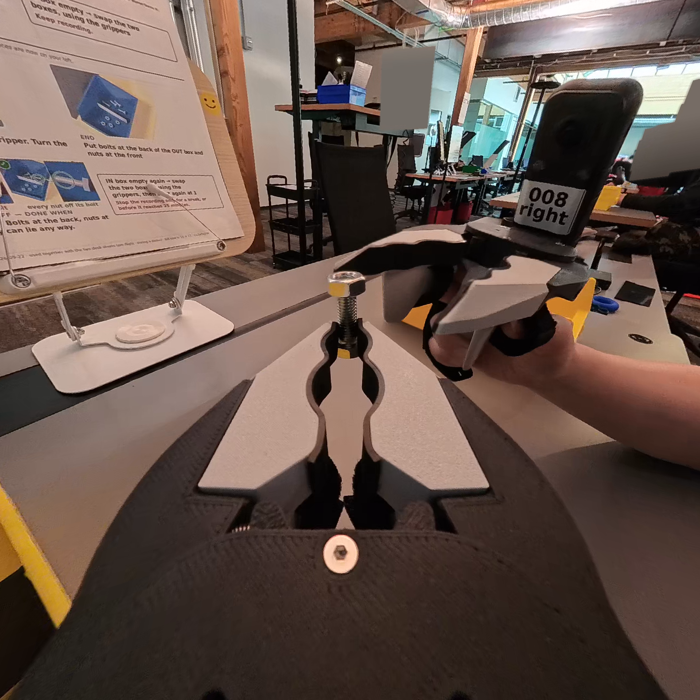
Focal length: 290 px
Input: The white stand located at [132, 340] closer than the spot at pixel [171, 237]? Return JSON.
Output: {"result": false}
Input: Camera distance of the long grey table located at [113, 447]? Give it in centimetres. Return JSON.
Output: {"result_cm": 28.5}
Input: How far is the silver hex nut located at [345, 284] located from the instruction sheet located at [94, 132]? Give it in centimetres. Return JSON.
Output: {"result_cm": 36.1}
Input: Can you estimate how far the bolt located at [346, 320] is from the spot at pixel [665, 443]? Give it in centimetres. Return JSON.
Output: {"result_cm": 33.4}
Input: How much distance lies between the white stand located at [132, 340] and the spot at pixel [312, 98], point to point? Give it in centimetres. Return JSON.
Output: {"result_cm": 254.7}
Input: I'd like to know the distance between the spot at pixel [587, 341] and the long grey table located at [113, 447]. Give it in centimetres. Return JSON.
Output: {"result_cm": 70.0}
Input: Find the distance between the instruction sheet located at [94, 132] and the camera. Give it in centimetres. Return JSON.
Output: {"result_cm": 29.7}
